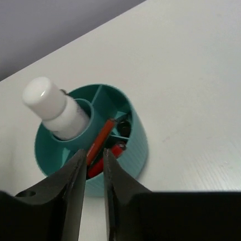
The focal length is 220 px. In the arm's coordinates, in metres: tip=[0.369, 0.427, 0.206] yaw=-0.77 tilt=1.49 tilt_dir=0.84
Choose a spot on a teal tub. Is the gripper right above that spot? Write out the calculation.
Teal tub: at (132, 155)
Going straight down, the gripper lands at: (151, 214)
Offset right in the image ≈ -0.001 m
Offset up in the image ≈ 0.052 m
Image right, in the arm's axes = (cos(yaw), sin(yaw)) = (cos(-0.77), sin(-0.77)) = (0.718, -0.696)
Image up, in the arm's axes = (-sin(yaw), cos(yaw)) = (0.696, 0.718)
Move = offset right * image right + offset up * image up = -0.001 * (0.718, -0.696) + 0.052 * (0.696, 0.718) = (0.035, 0.038) m
Goal = tip + move = (0.369, 0.427) + (0.035, 0.038) = (0.404, 0.465) m
Length of the move = sqrt(0.035^2 + 0.038^2) = 0.052 m
Lined up (within 0.02 m)? 0.052 >= 0.02, so no
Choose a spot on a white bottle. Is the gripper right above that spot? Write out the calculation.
White bottle: at (54, 105)
Going straight down, the gripper lands at: (151, 214)
Offset right in the image ≈ -0.053 m
Offset up in the image ≈ 0.072 m
Image right, in the arm's axes = (cos(yaw), sin(yaw)) = (cos(-0.77), sin(-0.77)) = (0.718, -0.696)
Image up, in the arm's axes = (-sin(yaw), cos(yaw)) = (0.696, 0.718)
Move = offset right * image right + offset up * image up = -0.053 * (0.718, -0.696) + 0.072 * (0.696, 0.718) = (0.012, 0.089) m
Goal = tip + move = (0.369, 0.427) + (0.012, 0.089) = (0.381, 0.516) m
Length of the move = sqrt(0.012^2 + 0.089^2) = 0.090 m
Lined up (within 0.02 m)? 0.090 >= 0.02, so no
